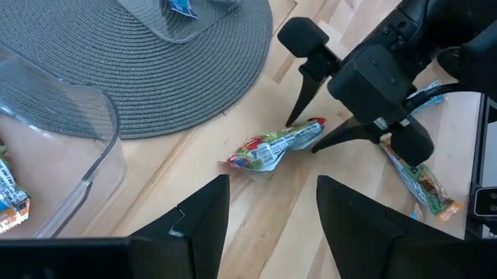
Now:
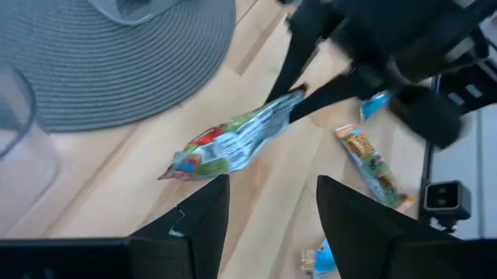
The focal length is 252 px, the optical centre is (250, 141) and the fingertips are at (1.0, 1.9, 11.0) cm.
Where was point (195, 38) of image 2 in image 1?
[235, 50]
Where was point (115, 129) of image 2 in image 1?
[169, 135]
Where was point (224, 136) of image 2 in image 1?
[262, 144]
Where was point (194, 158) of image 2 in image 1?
[246, 158]
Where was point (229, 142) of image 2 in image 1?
[264, 149]
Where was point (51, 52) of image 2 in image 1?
[117, 71]
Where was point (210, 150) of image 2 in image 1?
[255, 153]
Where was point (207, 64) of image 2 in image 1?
[247, 74]
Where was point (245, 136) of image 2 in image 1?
[275, 148]
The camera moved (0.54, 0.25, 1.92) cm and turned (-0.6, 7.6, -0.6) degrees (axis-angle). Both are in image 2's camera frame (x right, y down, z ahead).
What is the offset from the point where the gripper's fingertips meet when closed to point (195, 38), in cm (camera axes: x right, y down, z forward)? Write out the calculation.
In image 1: (235, 50)
Lens distortion: small
Without the rotation = (235, 50) rotated by (0.6, -7.6, 0.6) degrees = (202, 45)
Shift in x = 202 - 195 = 7 px, too small to triangulate
Estimated depth ≈ 30.1 cm
Right of the camera ≈ -6.7 cm
Down from the camera ≈ -12.4 cm
From the fingertips = (right, down, depth) - fingertips = (-6.7, -12.4, 30.1) - (1.0, 1.9, 11.0) = (-7.7, -14.3, 19.1) cm
Between the fingers? no
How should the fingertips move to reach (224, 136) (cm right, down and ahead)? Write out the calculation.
In image 1: (262, 144)
Lens distortion: small
Without the rotation = (262, 144) rotated by (0.6, -7.6, 0.6) degrees = (228, 141)
Shift in y = 141 - 136 = 5 px, too small to triangulate
Estimated depth ≈ 17.2 cm
Right of the camera = (x - centre x) · depth / focal length = (224 - 250) · 17.2 / 252 = -1.8 cm
Down from the camera = (y - centre y) · depth / focal length = (136 - 141) · 17.2 / 252 = -0.3 cm
From the fingertips = (right, down, depth) - fingertips = (-1.8, -0.3, 17.2) - (1.0, 1.9, 11.0) = (-2.8, -2.2, 6.2) cm
Between the fingers? no
